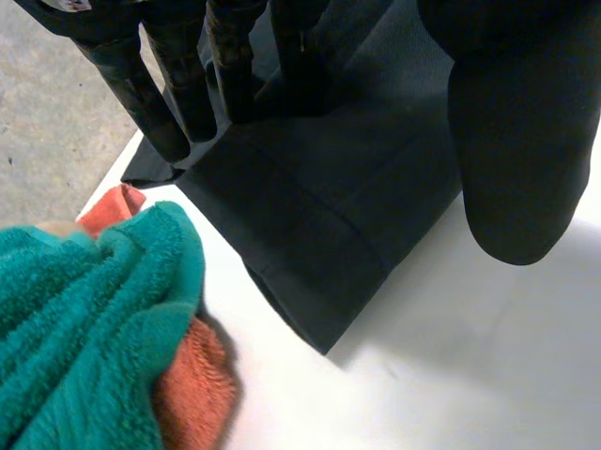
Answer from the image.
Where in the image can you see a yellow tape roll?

no yellow tape roll in this image

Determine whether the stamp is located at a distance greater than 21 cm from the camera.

not found

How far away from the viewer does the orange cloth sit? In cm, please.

14.7

